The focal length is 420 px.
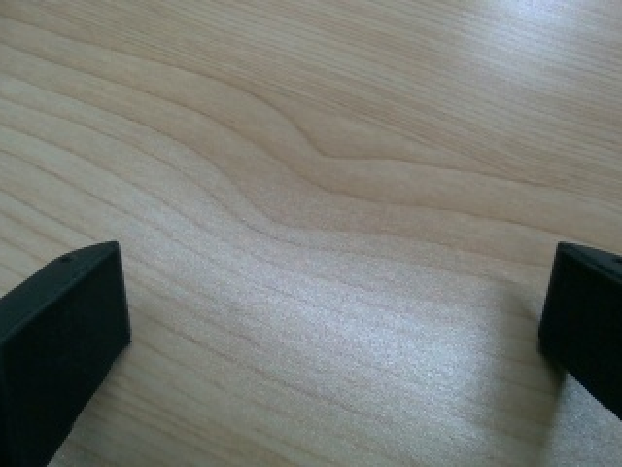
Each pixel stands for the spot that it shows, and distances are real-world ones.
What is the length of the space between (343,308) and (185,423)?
4.3cm

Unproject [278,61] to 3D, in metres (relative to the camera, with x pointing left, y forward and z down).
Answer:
(0.010, 0.135, -0.055)

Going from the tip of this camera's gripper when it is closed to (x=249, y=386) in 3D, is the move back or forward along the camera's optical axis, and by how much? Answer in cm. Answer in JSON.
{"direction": "back", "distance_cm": 2.0}

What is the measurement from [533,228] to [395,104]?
0.172 ft

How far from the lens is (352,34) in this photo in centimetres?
14.1

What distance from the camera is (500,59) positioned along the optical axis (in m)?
0.14

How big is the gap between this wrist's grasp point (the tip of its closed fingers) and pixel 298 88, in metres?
0.06

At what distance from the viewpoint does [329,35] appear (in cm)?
14.1

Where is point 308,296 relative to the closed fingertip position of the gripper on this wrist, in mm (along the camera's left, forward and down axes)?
(5, -11, 9)

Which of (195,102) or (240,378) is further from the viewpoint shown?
(195,102)

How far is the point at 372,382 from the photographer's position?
94mm

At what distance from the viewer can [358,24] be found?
0.14m

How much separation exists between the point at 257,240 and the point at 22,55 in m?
0.10

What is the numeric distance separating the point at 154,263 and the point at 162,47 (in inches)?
3.02

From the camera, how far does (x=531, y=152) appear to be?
122 millimetres

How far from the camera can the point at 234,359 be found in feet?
0.31

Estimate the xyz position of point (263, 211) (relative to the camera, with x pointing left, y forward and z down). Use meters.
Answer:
(0.013, 0.111, -0.006)

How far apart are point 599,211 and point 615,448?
58 mm

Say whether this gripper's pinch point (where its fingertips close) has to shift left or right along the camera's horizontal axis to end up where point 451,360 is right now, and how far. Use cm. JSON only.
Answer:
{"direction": "right", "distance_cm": 2.7}

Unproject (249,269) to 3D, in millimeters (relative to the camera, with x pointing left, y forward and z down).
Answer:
(15, 104, 9)

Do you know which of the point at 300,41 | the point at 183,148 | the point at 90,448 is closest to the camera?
the point at 90,448

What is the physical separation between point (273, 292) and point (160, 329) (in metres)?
0.03

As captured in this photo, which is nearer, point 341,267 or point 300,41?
point 341,267

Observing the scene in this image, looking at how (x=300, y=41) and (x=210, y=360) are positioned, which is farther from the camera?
(x=300, y=41)

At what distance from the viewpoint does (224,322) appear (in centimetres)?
9.8

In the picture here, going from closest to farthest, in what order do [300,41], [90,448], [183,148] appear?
[90,448] → [183,148] → [300,41]

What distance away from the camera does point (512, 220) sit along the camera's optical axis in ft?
0.37
